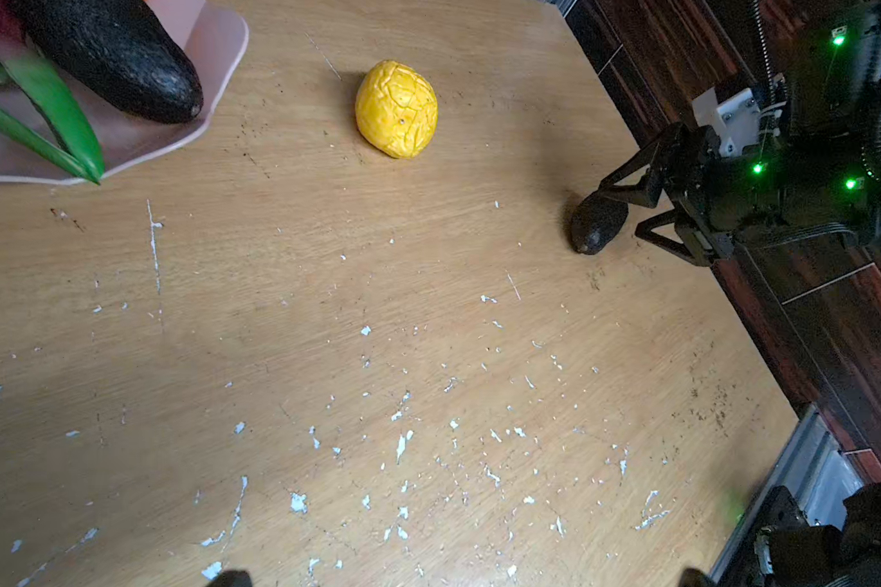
Say someone nudges the dark avocado straight away from the middle of the picture. Would it slide left or right? Answer: Left.
If a marble started at the dark avocado and rolled straight toward the right edge of the photo, would it cross the photo's centre line? Answer: Yes.
